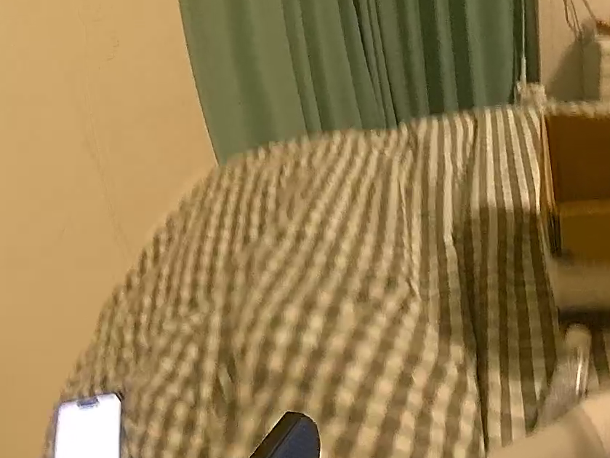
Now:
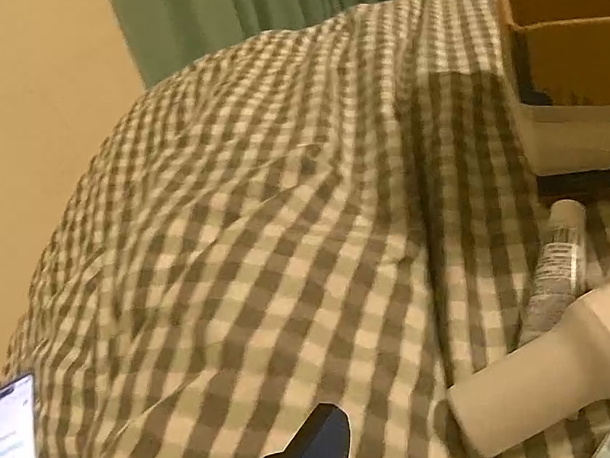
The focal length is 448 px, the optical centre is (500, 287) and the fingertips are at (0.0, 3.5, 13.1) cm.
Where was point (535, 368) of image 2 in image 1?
[544, 445]
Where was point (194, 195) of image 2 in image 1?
[300, 288]
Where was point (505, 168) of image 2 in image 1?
[535, 296]
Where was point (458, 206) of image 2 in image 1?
[498, 325]
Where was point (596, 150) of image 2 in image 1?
[603, 293]
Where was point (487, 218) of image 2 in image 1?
[519, 336]
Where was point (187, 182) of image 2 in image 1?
[291, 274]
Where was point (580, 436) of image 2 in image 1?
out of view
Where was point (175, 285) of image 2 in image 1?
[297, 358]
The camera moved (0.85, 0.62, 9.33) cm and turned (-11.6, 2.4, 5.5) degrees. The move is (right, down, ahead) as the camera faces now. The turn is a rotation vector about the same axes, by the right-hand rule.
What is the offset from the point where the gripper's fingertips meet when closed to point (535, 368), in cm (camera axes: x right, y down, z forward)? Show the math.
Same point in image 1: (544, 445)
Lens distortion: too large to triangulate
Depth by eye ~ 16.3 cm
Right of the camera = (x - centre x) * depth / focal length = (535 - 500) * 16.3 / 448 = 1.3 cm
Down from the camera = (y - centre y) * depth / focal length = (368 - 287) * 16.3 / 448 = 2.9 cm
Offset = (right, down, depth) - fingertips = (1.3, 2.9, 16.3) - (0.0, 3.5, 13.1) = (1.3, -0.6, 3.2) cm
Between the fingers? no
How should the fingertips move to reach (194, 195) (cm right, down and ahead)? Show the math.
Same point in image 1: (300, 288)
Lens distortion: too large to triangulate
Depth by eye ~ 20.7 cm
Right of the camera ~ -17.4 cm
Down from the camera ~ -5.3 cm
Offset = (right, down, depth) - fingertips = (-17.4, -5.3, 20.7) - (0.0, 3.5, 13.1) = (-17.4, -8.8, 7.6) cm
Between the fingers? no
